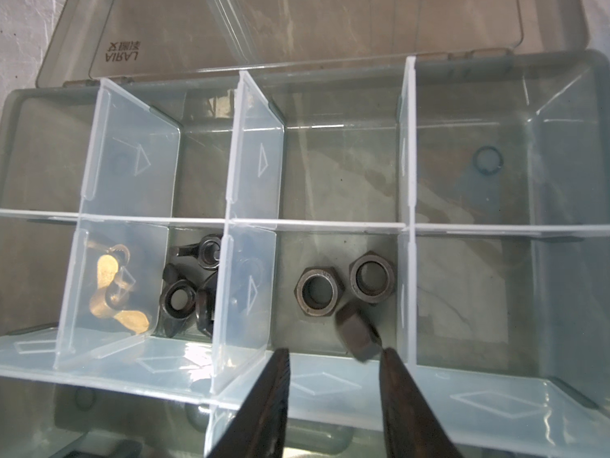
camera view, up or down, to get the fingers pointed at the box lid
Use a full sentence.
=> In the wrist camera image, pointing straight at the box lid requires the gripper to move up.
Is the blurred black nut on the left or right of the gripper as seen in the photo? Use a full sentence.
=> With respect to the fingers, the blurred black nut is located on the right.
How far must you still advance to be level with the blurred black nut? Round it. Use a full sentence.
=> Projected onto the approach axis, the distance from the fingertips to the blurred black nut comes to 0.03 m.
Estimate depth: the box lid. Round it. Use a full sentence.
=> The range from the camera to the box lid is 0.18 m.
